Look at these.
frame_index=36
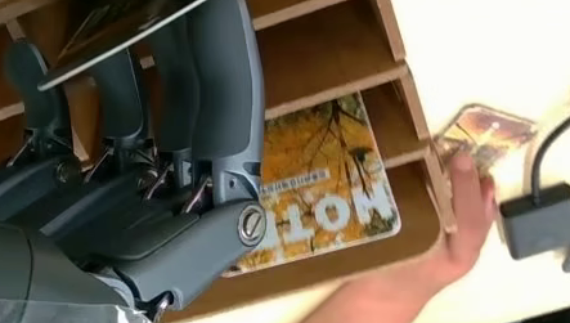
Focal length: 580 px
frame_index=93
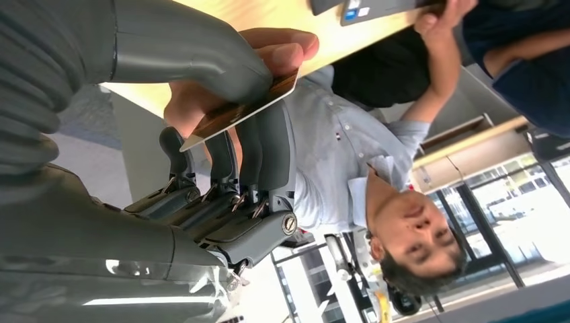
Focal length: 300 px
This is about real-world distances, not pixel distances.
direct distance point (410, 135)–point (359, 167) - 19.6 cm
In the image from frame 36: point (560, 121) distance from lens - 38.1 cm
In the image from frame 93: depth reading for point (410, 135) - 83.0 cm
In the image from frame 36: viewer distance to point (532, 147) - 39.6 cm
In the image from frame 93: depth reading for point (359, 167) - 75.6 cm
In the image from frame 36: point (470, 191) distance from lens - 39.0 cm
